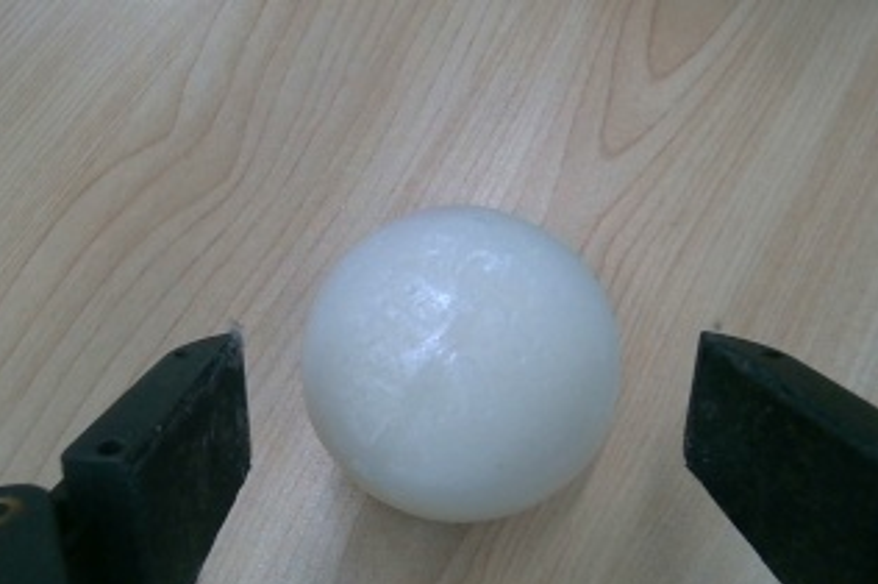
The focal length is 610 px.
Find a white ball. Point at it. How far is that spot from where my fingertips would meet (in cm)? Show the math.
Where the fingertips would meet: pixel (454, 374), depth ~ 11.4 cm
White ball: pixel (459, 362), depth ~ 11.4 cm
Ahead = object depth - fingertip depth = 11.4 - 11.4 = 0.0 cm
Right of the fingertips ~ 0.1 cm
Down from the fingertips ~ -0.2 cm
Total distance = sqrt(ahead**2 + right**2 + down**2) = sqrt(0.0**2 + 0.1**2 + (-0.2)**2) = 0.2 cm
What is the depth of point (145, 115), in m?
0.181
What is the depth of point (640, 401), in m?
0.145
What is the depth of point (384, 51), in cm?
17.9
